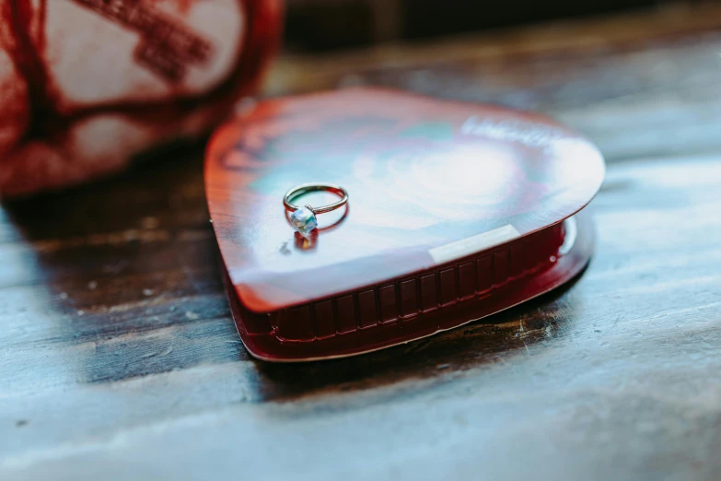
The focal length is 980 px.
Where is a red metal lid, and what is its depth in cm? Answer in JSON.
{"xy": [388, 185], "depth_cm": 30.7}
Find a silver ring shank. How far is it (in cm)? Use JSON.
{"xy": [316, 189], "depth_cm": 30.9}
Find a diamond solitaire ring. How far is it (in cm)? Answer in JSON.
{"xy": [308, 212], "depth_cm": 28.4}
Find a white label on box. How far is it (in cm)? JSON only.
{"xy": [473, 244], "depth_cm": 27.6}
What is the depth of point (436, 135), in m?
0.334
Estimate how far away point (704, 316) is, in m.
0.280
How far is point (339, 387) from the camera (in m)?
0.266
